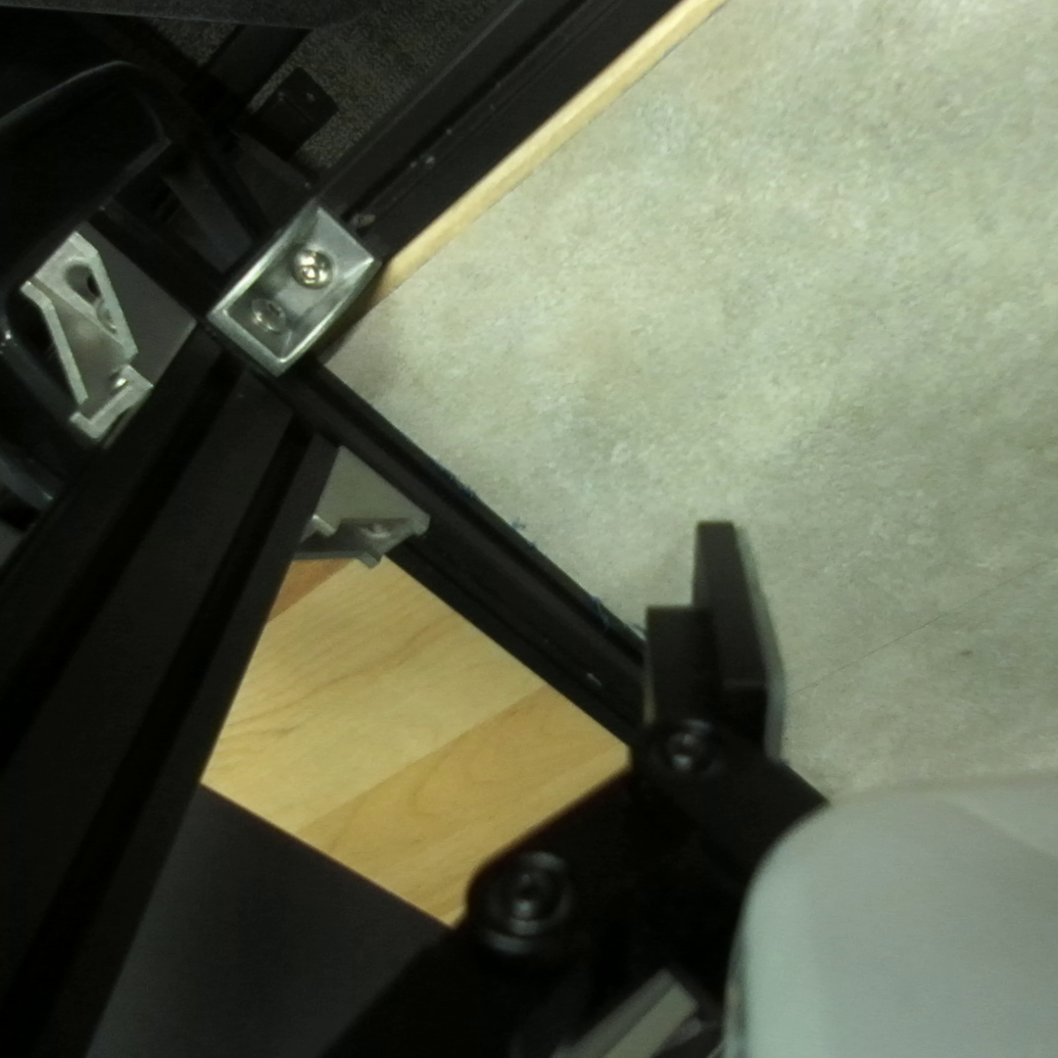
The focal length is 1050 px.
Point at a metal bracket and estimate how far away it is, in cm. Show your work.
Location: (309, 273)
Opposite edges: (242, 348), (349, 231)
Size in the image = √((349 − 242)² + (348 − 231)²) = 159 px
Actual size ≈ 3.4 cm
Depth = focal length × actual size ÷ size in the image = 1050 × 3.4 ÷ 159 = 22.5 cm
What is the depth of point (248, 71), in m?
1.06
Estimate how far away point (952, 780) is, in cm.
34.6
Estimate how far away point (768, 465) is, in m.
0.27
